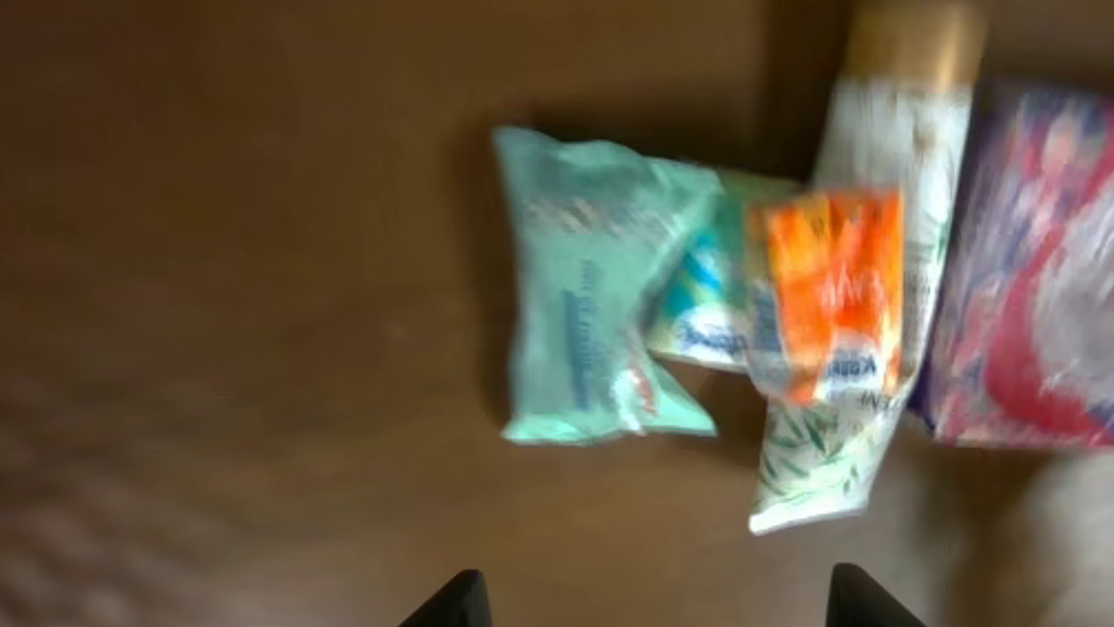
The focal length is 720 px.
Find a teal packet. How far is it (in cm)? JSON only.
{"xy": [610, 207], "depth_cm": 24.6}
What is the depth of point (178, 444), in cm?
29.1
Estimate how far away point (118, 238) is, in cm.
26.6
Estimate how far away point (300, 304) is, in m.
0.282
